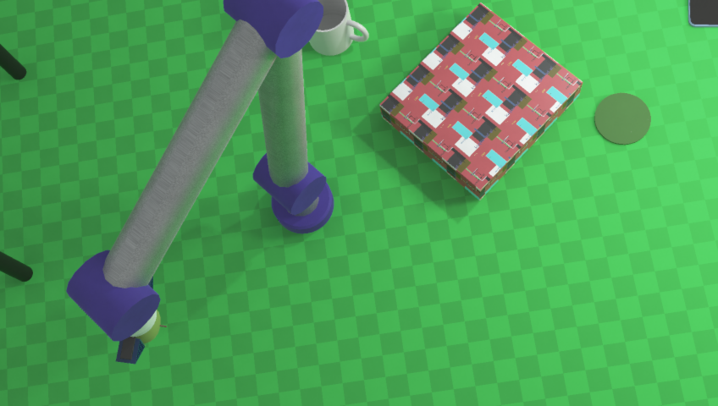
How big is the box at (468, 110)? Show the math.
Actual size ≈ 25.9 cm
Endpoints: (427, 155), (533, 43)
Apparent size = √((533 − 427)² + (155 − 43)²) = 154 px
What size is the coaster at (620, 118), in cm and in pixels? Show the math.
Actual size ≈ 9.2 cm
Endpoints: (594, 118), (650, 118)
Apparent size = 650 − 594 = 56 px
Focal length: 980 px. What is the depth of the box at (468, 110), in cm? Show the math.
Distance = focal length × actual size ÷ apparent size = 980 × 25.9 ÷ 154 = 164.8 cm
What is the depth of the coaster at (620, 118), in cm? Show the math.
Distance = focal length × actual size ÷ apparent size = 980 × 9.2 ÷ 56 = 161.0 cm
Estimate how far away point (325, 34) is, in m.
1.656
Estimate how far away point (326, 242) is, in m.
1.638
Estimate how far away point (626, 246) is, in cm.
158.2
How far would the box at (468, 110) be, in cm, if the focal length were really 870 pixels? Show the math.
Distance = focal length × actual size ÷ apparent size = 870 × 25.9 ÷ 154 = 146.3 cm
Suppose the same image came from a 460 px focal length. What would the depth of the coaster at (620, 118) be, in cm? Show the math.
Distance = focal length × actual size ÷ apparent size = 460 × 9.2 ÷ 56 = 75.6 cm
